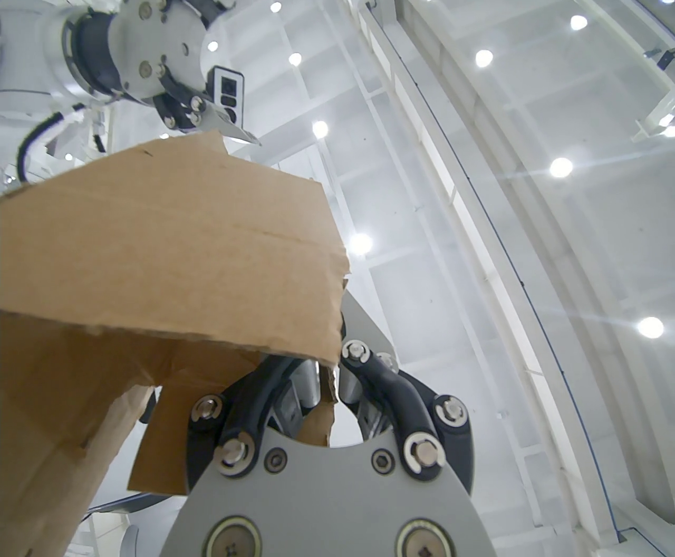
> Compute the depth of the point at (399, 489) in camera coordinates.
0.06 metres
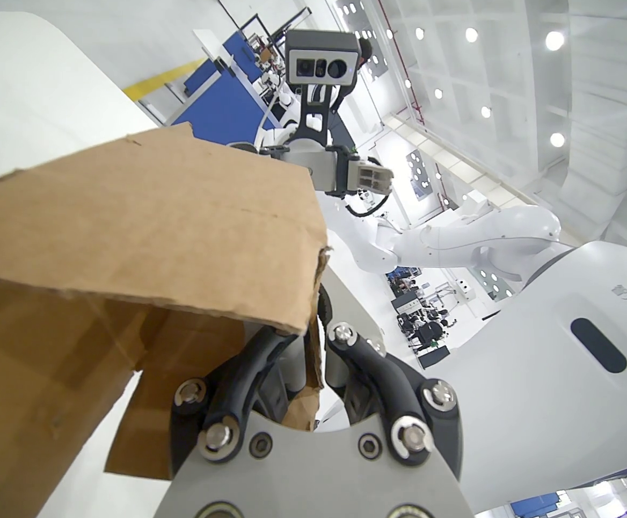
> Compute the depth of the point at (534, 413) in camera coordinates.
0.29 metres
